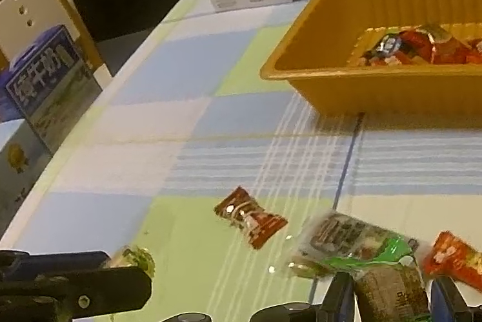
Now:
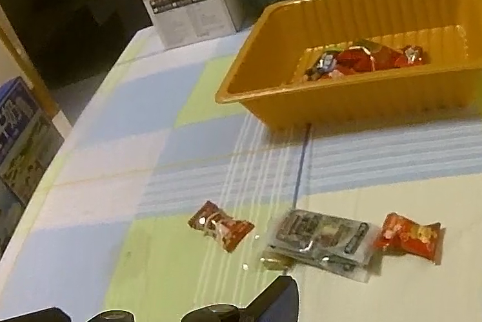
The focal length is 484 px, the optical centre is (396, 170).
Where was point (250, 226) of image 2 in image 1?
[283, 222]
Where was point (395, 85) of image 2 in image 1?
[461, 82]
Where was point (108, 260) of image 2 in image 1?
[124, 237]
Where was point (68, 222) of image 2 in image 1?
[89, 187]
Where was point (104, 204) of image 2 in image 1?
[128, 173]
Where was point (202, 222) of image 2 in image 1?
[229, 210]
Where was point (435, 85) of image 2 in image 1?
out of view
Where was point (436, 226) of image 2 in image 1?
out of view
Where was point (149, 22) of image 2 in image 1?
out of view
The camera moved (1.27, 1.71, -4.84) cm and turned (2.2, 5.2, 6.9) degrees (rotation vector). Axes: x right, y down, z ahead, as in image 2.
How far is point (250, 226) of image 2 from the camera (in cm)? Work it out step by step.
In image 1: (283, 222)
Lens distortion: too large to triangulate
Estimated depth ≈ 39.9 cm
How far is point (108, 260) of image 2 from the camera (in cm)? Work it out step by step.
In image 1: (124, 237)
Lens distortion: too large to triangulate
Estimated depth ≈ 39.6 cm
